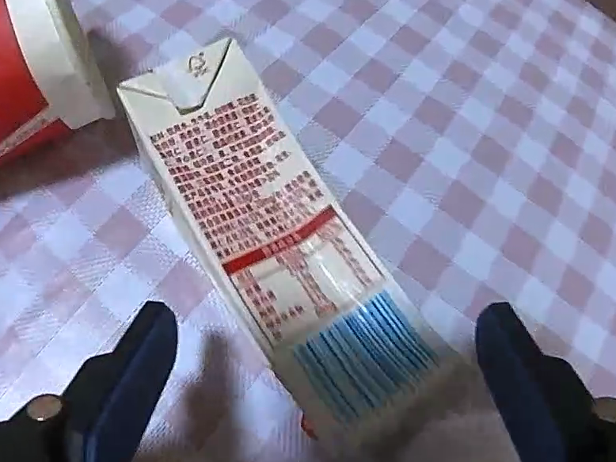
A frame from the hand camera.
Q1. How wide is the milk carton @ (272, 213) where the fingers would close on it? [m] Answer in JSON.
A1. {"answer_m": 0.035}

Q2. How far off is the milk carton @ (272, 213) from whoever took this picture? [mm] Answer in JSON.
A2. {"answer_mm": 115}

